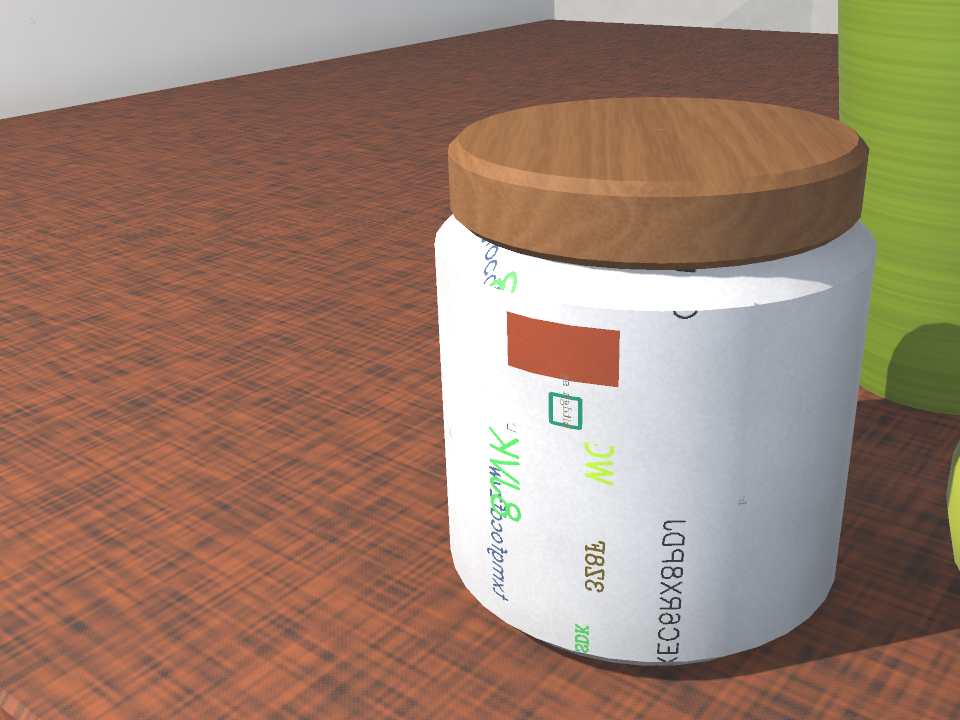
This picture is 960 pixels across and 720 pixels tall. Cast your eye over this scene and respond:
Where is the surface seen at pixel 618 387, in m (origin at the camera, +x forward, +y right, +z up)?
(0.176, 0.023, -0.005)

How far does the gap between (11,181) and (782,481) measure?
1.747ft

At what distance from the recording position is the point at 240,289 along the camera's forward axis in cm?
41.5

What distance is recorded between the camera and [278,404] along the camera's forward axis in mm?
318

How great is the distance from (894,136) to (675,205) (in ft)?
0.45

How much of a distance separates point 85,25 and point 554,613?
752 mm

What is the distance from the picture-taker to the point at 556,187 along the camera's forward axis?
0.17 m

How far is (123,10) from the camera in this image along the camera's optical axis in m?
0.83

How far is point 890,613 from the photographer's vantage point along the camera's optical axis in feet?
0.72

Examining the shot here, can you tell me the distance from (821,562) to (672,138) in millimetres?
88

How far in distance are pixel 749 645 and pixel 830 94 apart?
0.64m

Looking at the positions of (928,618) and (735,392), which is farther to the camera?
(928,618)

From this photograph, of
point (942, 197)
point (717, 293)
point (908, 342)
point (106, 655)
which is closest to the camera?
point (717, 293)

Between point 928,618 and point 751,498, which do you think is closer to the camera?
point 751,498

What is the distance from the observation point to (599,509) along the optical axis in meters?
0.19

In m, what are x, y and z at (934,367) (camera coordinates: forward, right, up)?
(0.294, 0.128, -0.002)

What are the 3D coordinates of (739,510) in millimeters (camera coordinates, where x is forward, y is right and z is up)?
(186, 46, -27)

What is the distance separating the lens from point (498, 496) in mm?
199

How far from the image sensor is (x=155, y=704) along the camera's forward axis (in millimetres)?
200

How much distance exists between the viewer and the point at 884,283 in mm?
294

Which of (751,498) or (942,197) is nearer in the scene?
(751,498)

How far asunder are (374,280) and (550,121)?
0.21 meters

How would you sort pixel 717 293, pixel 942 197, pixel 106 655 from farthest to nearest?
1. pixel 942 197
2. pixel 106 655
3. pixel 717 293
